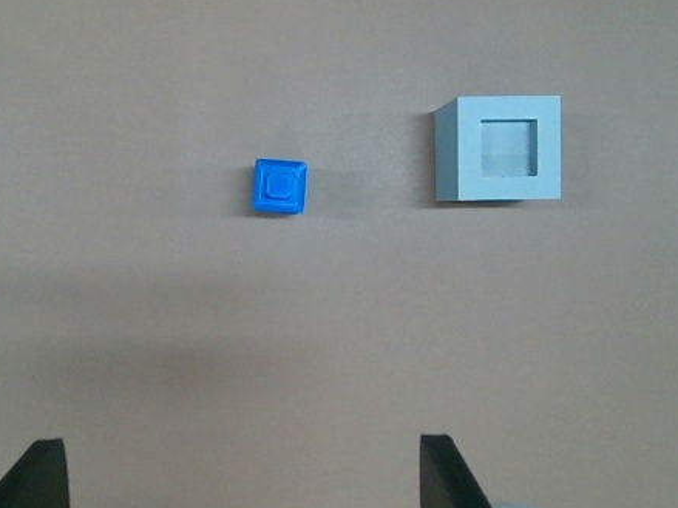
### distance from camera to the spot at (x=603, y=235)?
24.7 inches.

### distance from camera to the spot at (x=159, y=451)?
23.6 inches.

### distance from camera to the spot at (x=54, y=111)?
22.2 inches.

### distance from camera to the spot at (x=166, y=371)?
23.4 inches.

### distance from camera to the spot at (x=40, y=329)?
22.8 inches.

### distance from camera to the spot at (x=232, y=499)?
24.0 inches.

